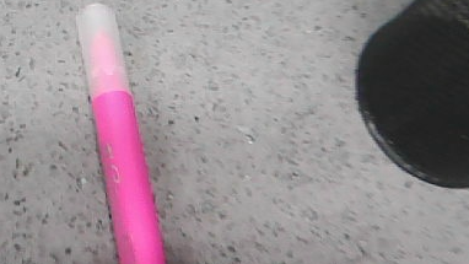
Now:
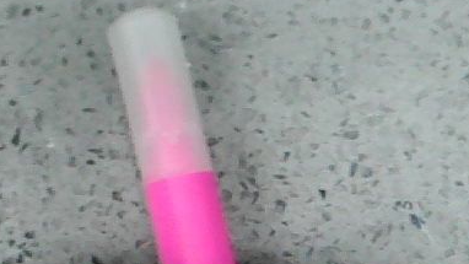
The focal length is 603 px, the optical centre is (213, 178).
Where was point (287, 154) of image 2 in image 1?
[176, 95]
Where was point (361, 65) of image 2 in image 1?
[221, 51]
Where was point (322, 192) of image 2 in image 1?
[196, 118]
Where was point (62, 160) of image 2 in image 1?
[43, 87]
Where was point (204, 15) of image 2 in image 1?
[131, 17]
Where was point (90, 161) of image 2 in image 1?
[60, 89]
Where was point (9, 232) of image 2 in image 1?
[11, 123]
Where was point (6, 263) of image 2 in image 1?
[8, 140]
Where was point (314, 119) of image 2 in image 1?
[193, 78]
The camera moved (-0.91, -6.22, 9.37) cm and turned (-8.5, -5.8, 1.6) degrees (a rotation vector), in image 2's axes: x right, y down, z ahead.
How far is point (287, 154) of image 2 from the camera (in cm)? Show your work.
Same point in image 1: (176, 95)
Lens distortion: small
Without the rotation = (176, 95) rotated by (8.5, 5.8, -1.6) degrees = (233, 2)
Shift in y = 2 - 154 = -152 px
Pixels from centre = 2 - 178 = -176 px
Depth = (focal length · move down - pixels from centre · move ahead) / shift = (603 · (-6.22) - (-176) · 9.37) / (-152) = (-3750.66 - (-1649.12)) / (-152) = -2101.54 / (-152) = 13.8 cm
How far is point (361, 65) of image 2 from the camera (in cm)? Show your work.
Same point in image 1: (221, 51)
Lens distortion: small
Without the rotation = (221, 51) rotated by (8.5, 5.8, -1.6) degrees = (279, -48)
Shift in y = -48 - 65 = -113 px
Pixels from centre = -48 - 178 = -226 px
Depth = (focal length · move down - pixels from centre · move ahead) / shift = (603 · (-6.22) - (-226) · 9.37) / (-113) = (-3750.66 - (-2117.62)) / (-113) = -1633.04 / (-113) = 14.5 cm
